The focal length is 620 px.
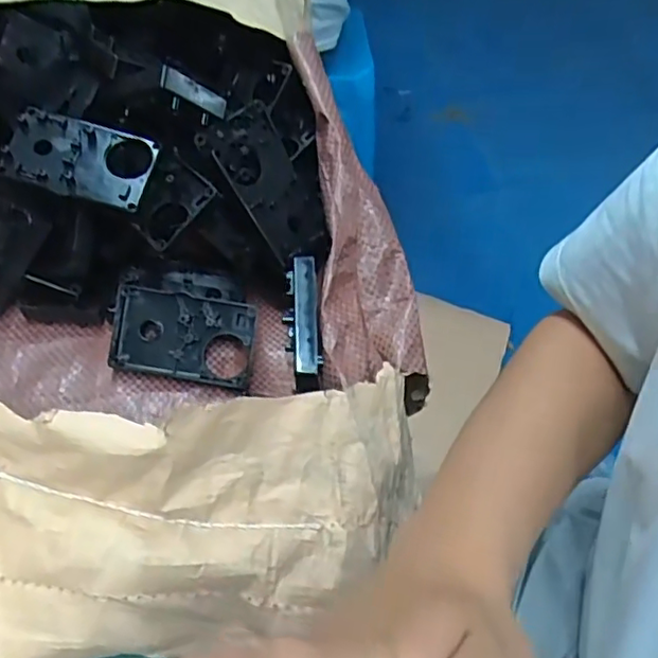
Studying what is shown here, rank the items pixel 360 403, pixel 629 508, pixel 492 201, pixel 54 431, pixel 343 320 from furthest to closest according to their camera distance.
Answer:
pixel 492 201 > pixel 343 320 > pixel 360 403 > pixel 54 431 > pixel 629 508

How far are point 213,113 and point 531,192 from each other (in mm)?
1640

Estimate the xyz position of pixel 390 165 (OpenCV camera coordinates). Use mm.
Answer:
(204, -544, 2075)

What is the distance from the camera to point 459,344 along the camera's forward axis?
1.005 meters

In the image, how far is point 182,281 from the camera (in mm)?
488

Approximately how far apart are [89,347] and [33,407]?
6.0 centimetres

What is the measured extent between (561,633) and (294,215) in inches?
13.69

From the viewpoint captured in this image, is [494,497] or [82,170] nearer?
[494,497]

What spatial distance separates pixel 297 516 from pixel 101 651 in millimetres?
129

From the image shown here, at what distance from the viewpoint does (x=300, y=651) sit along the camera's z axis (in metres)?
0.168

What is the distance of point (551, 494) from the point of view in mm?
332

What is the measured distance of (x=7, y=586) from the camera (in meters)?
0.345

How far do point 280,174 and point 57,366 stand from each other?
8.70 inches

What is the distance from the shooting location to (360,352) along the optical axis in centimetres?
44.1

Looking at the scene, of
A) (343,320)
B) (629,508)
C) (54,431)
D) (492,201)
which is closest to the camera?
(629,508)

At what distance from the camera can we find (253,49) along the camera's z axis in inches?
20.93

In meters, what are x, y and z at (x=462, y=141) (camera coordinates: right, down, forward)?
(0.445, -0.628, 2.094)

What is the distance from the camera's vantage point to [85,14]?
0.459 m

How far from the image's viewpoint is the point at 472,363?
38.81 inches

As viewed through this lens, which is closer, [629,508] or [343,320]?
[629,508]

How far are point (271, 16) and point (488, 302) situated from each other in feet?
5.064

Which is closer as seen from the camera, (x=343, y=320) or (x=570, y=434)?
(x=570, y=434)

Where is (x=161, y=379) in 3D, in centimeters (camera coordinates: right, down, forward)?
(-12.3, 3.7, 45.3)
